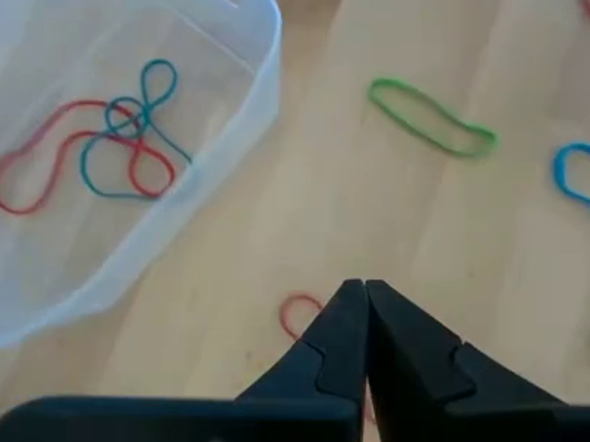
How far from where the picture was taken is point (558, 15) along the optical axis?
28.1 centimetres

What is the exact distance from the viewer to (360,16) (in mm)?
289

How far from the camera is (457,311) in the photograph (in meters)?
0.257

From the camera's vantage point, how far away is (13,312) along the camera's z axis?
0.273 meters

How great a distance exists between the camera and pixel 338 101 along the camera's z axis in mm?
281

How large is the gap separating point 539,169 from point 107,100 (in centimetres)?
25.9

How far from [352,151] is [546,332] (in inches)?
5.75

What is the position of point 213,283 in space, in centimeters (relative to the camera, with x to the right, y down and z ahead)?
(-4.6, 3.5, 26.8)

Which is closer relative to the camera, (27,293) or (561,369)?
(561,369)

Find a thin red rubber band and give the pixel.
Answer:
(300,313)

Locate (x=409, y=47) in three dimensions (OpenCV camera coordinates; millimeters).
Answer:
(69, -105, 284)

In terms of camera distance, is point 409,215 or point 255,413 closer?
point 255,413

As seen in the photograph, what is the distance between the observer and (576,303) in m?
0.253

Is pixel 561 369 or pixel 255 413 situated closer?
pixel 255 413

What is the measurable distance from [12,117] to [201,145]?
12.0 centimetres

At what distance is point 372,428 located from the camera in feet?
0.819

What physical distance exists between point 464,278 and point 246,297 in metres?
0.121

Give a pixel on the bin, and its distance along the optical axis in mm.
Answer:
[53, 141], 289 mm

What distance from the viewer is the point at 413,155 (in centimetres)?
27.3
